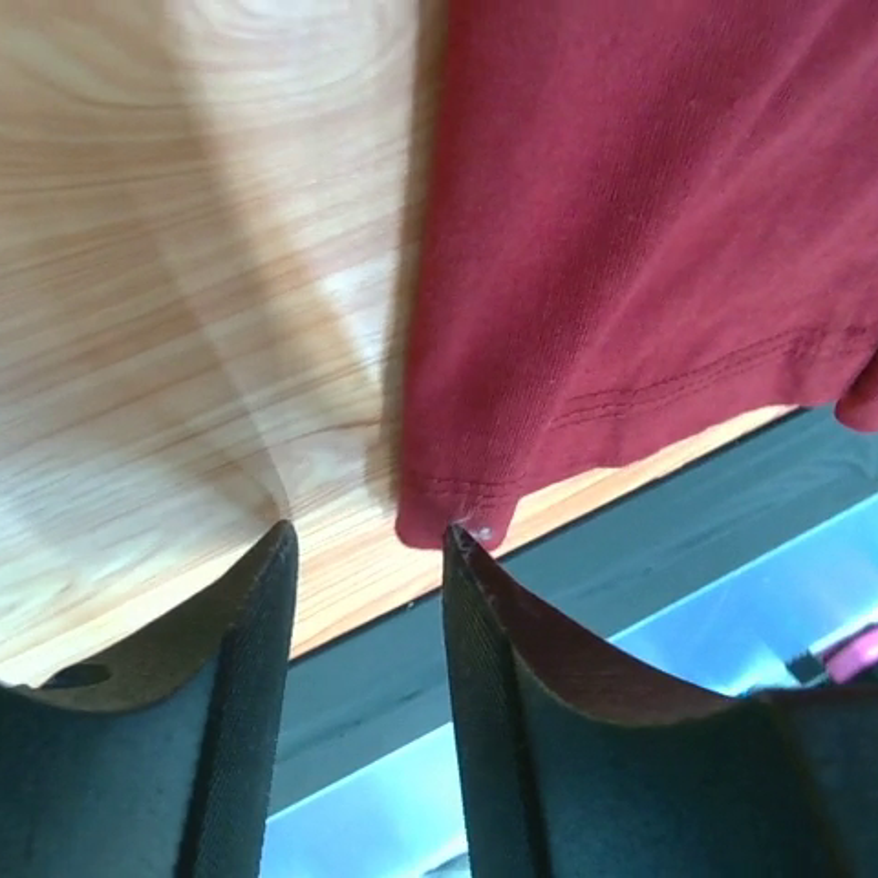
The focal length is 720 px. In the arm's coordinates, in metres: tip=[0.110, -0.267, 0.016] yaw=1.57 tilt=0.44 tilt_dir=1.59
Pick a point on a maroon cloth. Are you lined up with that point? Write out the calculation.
Maroon cloth: at (686, 192)
Spot straight below the gripper: (347, 505)
Error right in the picture ≈ 0.055 m
Error up in the picture ≈ 0.068 m
Picture right, in the arm's axes = (cos(yaw), sin(yaw)) = (cos(1.57), sin(1.57)) = (0.001, 1.000)
Picture up, in the arm's axes = (-sin(yaw), cos(yaw)) = (-1.000, 0.001)
Move = error right × picture right + error up × picture up = 0.055 × (0.001, 1.000) + 0.068 × (-1.000, 0.001) = (-0.068, 0.055) m
Target = tip + move = (0.110, -0.267) + (-0.068, 0.055) = (0.042, -0.212) m
Length of the move = √((-0.068)² + 0.055²) = 0.087 m
Lined up (within 0.02 m)? 0.087 ≥ 0.02, so no
